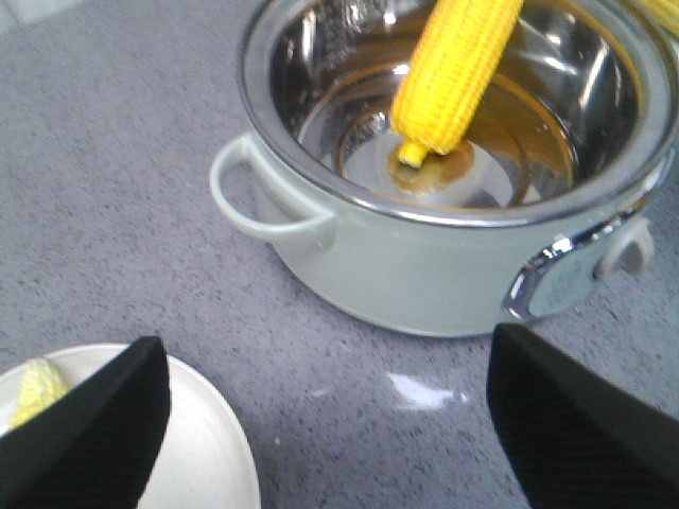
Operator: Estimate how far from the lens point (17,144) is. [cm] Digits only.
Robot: 43.1
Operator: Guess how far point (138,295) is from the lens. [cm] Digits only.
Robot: 35.0
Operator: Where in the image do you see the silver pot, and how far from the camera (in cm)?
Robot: (425,287), 27.0 centimeters
